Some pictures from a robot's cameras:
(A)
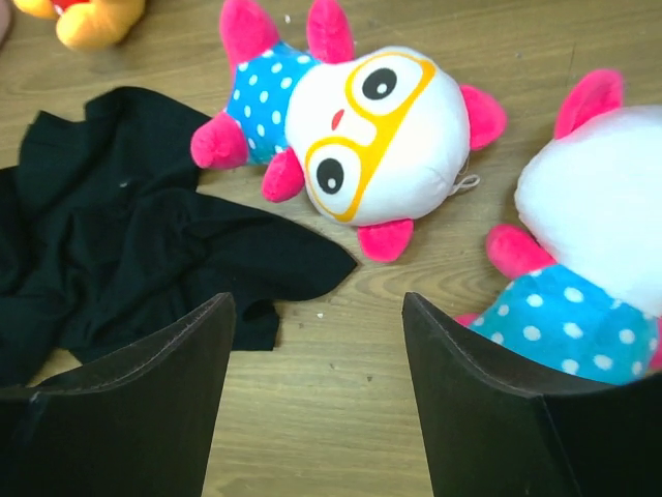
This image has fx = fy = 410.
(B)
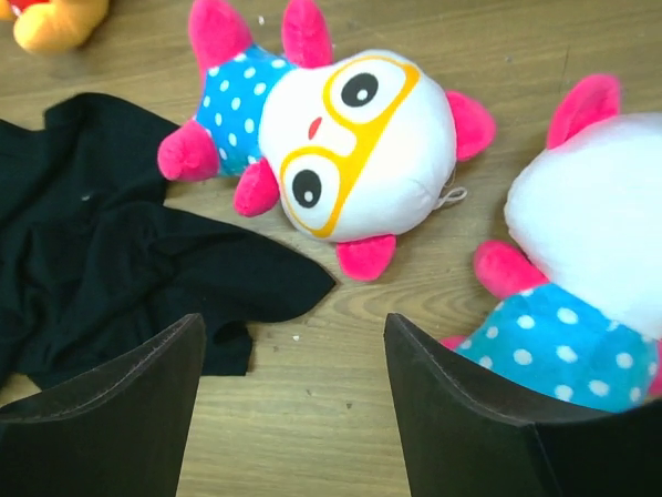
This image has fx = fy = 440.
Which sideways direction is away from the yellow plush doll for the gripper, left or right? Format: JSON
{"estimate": "right"}
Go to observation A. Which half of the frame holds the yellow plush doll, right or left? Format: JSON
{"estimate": "left"}
